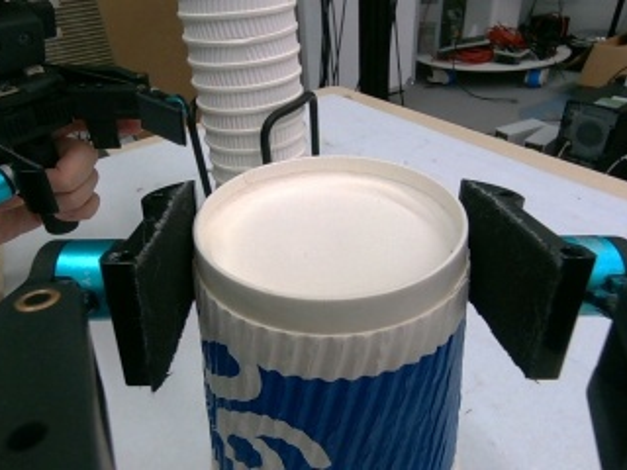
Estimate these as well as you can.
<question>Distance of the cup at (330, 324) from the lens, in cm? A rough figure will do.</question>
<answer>Around 7 cm.</answer>
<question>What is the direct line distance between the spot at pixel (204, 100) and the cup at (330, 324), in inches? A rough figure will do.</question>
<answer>10 in</answer>
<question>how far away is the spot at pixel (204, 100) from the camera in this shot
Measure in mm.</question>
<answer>Roughly 292 mm from the viewpoint.</answer>
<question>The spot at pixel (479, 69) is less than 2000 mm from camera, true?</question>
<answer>no</answer>
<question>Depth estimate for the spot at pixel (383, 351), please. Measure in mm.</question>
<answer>Roughly 76 mm.</answer>
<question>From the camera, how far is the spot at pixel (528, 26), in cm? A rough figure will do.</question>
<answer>Depth: 289 cm.</answer>
